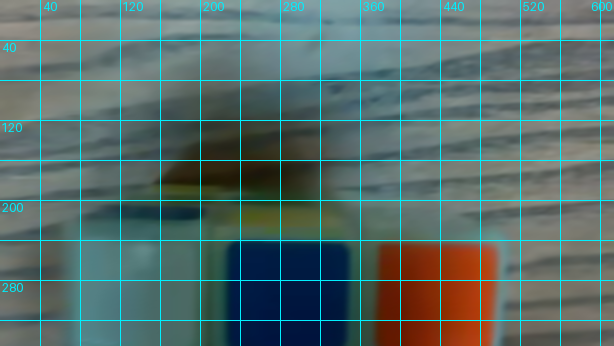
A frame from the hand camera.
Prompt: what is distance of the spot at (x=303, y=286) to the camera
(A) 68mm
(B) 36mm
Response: A

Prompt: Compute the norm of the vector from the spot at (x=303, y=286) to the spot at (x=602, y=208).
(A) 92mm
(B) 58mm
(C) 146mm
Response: A

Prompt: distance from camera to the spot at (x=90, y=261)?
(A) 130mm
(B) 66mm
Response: B

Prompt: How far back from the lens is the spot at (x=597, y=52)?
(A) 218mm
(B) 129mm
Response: B

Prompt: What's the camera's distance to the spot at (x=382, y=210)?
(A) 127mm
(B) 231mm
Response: A

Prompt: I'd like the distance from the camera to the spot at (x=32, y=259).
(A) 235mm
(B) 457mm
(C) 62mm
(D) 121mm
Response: D

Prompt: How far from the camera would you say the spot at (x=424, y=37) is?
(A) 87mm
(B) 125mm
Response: B

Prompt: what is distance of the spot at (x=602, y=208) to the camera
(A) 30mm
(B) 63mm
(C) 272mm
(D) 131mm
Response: D

